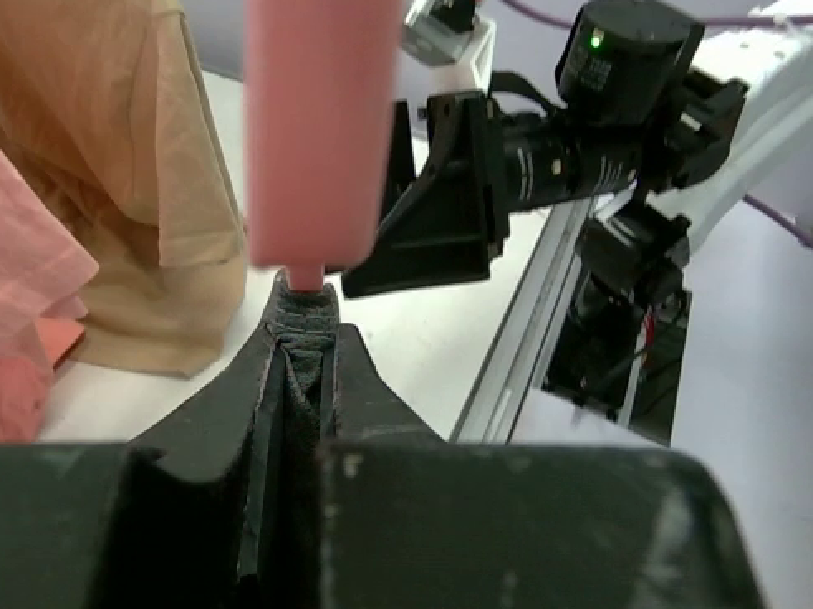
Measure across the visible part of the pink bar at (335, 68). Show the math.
Physical size ~ 2.1 cm
Edges: (245, 67), (394, 70)
Size in the image = sqrt((394 - 245)**2 + (70 - 67)**2) = 149 px
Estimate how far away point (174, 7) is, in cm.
42.4
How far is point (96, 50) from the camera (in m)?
0.482
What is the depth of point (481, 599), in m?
0.030
